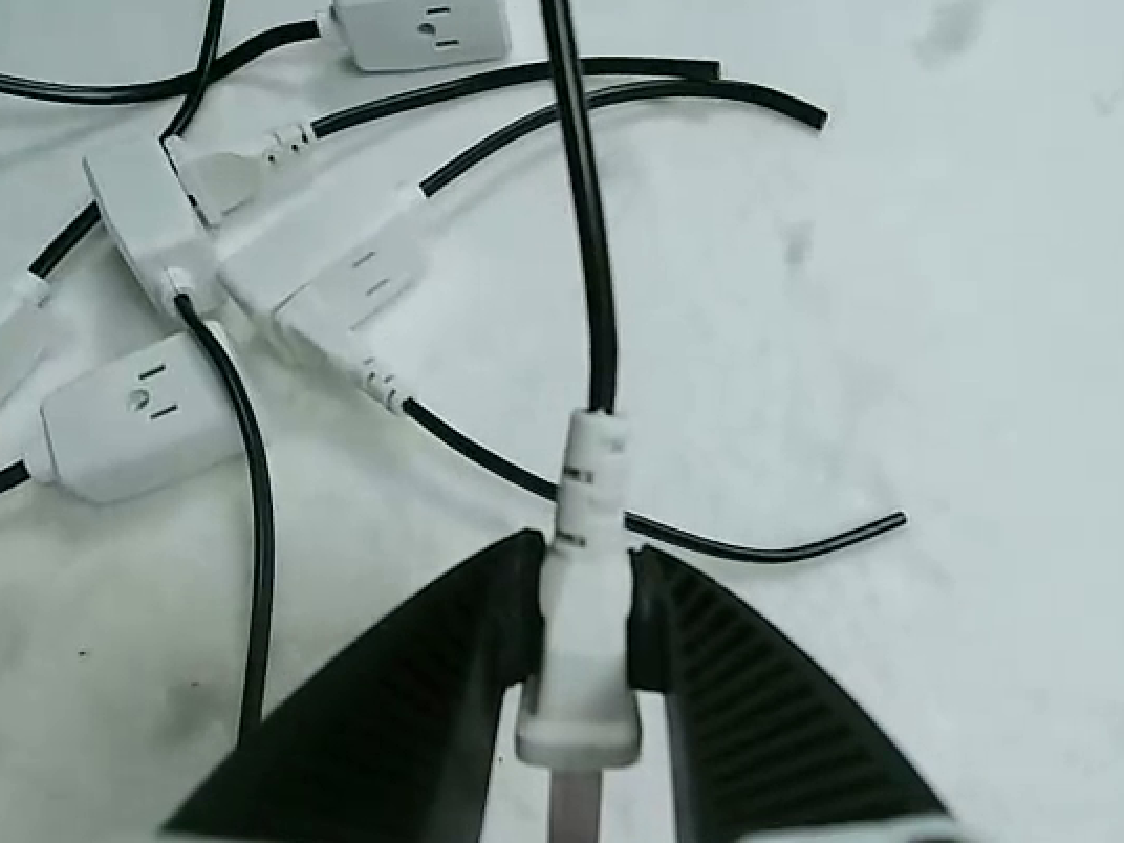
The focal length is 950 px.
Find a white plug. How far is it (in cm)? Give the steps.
Position in the image: (412, 7)
Endpoints: (330, 8), (504, 8)
Size in pixels = 504 − 330 = 174 px
True size ≈ 5.0 cm
Depth = focal length × true size ÷ size in pixels = 950 × 5.0 ÷ 174 = 27.3 cm
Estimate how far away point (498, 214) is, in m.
0.272
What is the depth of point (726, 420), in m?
0.240
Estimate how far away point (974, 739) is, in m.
0.204
